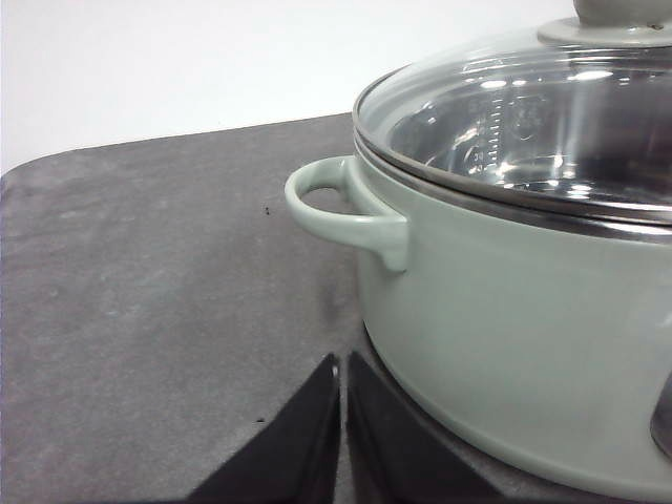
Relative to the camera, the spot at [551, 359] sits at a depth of 161 millimeters.
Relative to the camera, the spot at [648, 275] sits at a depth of 132 millimeters.
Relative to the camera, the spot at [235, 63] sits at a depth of 673 millimeters.
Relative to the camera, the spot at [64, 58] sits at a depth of 634 millimeters.
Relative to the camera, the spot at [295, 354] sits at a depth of 301 millimeters.
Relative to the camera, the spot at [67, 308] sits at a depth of 369 millimeters.
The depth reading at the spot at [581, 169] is 341 millimeters.
